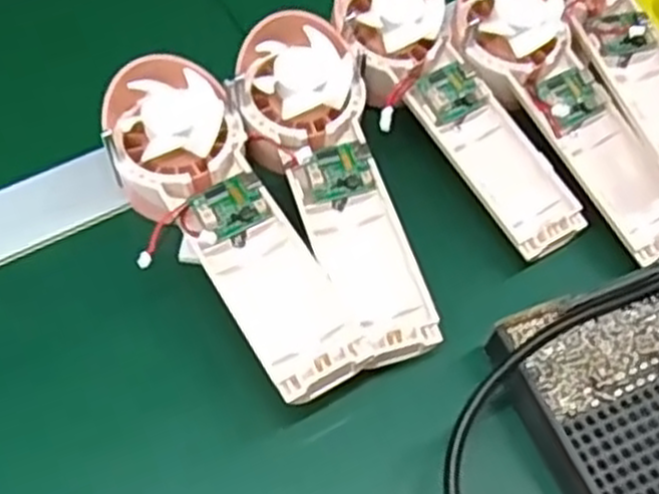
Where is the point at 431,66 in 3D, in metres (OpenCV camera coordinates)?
(0.054, -0.094, 0.413)

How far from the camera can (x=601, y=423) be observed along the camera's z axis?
330mm

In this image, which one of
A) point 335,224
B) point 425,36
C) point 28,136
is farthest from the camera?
point 28,136

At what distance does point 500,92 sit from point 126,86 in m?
0.187

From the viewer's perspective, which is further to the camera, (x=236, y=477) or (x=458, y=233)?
(x=458, y=233)

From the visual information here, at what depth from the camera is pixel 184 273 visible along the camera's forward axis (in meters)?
0.370

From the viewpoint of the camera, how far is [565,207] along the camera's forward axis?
388 millimetres

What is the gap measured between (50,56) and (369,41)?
194 mm

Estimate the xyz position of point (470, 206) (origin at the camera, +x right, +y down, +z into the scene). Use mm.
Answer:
(70, -20, 388)

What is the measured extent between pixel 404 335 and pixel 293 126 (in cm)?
12.2

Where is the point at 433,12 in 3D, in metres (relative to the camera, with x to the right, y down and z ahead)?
(0.054, -0.121, 0.406)

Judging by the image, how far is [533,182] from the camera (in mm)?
392

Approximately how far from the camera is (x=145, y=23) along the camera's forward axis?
476 millimetres

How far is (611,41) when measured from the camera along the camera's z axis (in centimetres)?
41.4

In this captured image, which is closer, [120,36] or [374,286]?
[374,286]

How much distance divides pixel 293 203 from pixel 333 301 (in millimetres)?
54

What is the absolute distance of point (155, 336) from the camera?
0.360m

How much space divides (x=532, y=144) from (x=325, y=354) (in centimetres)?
16.1

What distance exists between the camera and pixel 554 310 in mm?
349

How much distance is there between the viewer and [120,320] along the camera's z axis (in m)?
0.362

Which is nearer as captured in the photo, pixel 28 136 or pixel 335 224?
pixel 335 224

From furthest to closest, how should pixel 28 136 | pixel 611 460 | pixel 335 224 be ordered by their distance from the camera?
pixel 28 136 > pixel 335 224 > pixel 611 460

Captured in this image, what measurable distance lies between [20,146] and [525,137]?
0.284 meters
